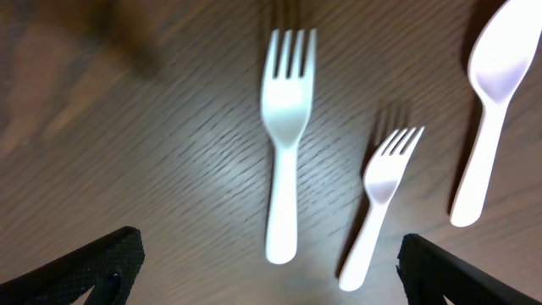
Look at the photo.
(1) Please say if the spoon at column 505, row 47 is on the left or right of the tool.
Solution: right
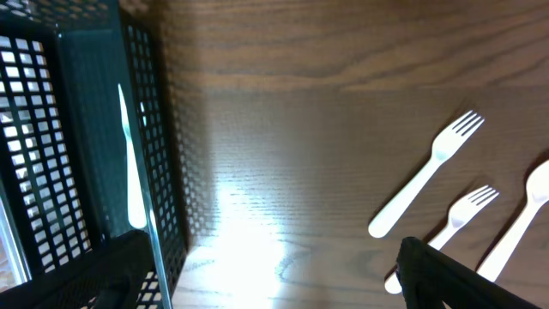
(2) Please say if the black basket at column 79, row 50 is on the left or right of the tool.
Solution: left
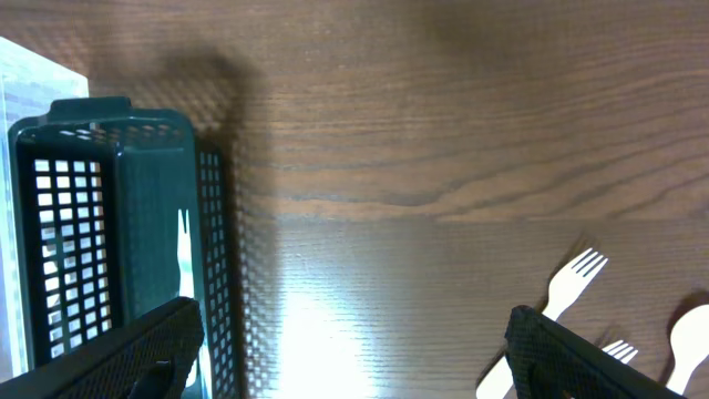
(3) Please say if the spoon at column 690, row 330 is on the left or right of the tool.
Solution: right
